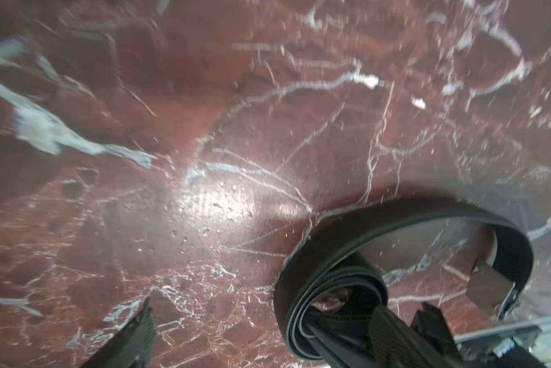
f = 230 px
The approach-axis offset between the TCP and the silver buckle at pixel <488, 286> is 139mm.
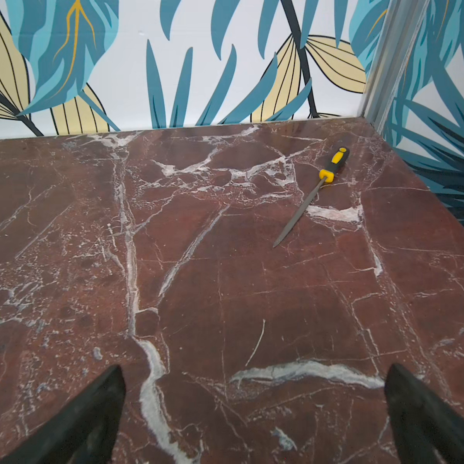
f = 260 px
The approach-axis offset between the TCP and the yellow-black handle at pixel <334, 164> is 253mm.
